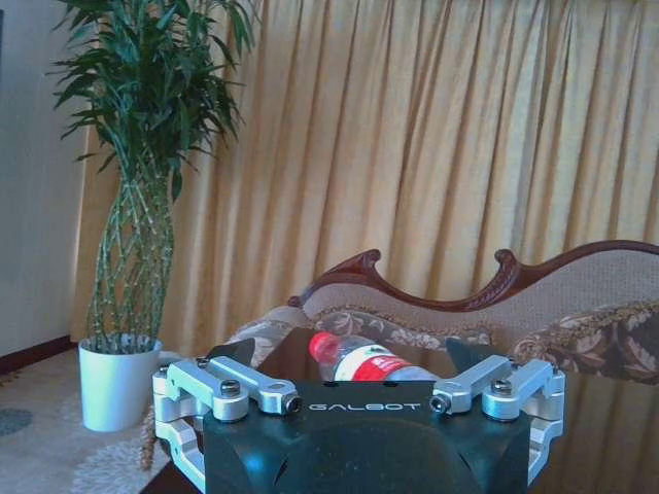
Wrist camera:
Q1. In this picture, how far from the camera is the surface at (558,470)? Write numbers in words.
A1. one foot

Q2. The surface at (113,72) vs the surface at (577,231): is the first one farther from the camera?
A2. nope

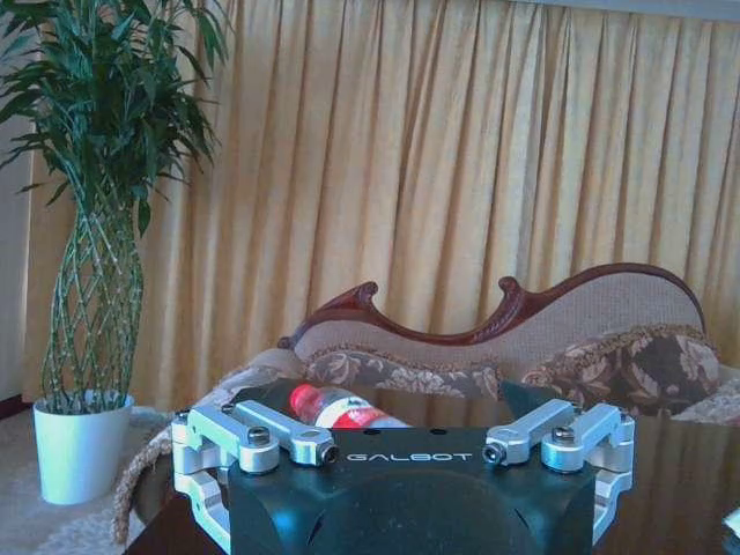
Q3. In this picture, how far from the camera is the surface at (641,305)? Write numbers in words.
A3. six feet

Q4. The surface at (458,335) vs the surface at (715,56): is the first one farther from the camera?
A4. nope

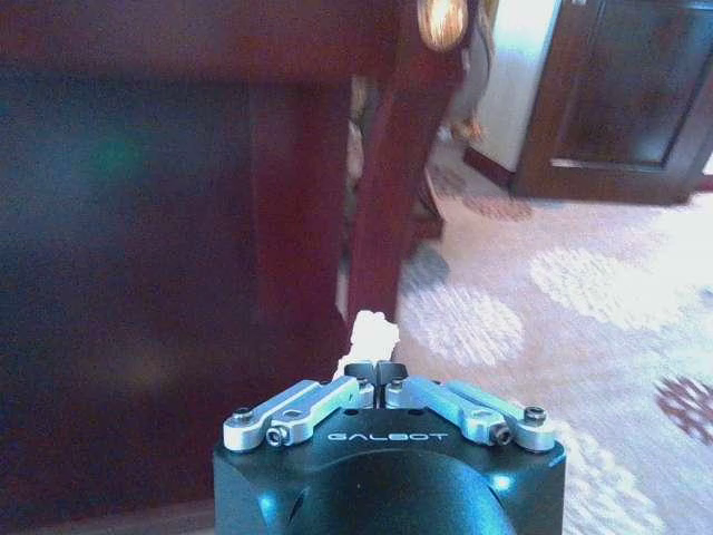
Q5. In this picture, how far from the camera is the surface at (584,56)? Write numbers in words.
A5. five feet

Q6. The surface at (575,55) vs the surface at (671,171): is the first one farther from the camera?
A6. nope

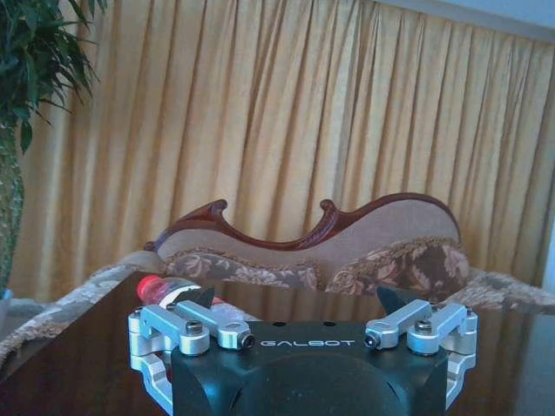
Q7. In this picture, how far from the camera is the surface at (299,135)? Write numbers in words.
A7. eight feet

